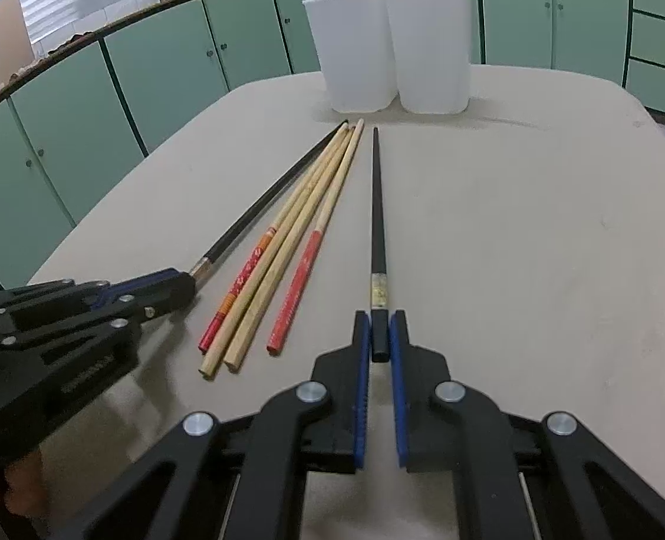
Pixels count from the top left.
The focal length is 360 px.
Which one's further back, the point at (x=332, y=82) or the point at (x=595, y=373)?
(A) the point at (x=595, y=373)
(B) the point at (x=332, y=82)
(B) the point at (x=332, y=82)
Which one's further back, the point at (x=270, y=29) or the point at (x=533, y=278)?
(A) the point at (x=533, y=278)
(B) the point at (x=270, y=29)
(B) the point at (x=270, y=29)
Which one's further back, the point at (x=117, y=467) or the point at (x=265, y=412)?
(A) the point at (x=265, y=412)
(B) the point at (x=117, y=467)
(B) the point at (x=117, y=467)
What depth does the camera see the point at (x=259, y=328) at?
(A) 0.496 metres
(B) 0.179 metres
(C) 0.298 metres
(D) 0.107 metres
(B) 0.179 metres
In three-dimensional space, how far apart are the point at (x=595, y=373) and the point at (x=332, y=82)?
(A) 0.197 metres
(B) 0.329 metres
(B) 0.329 metres
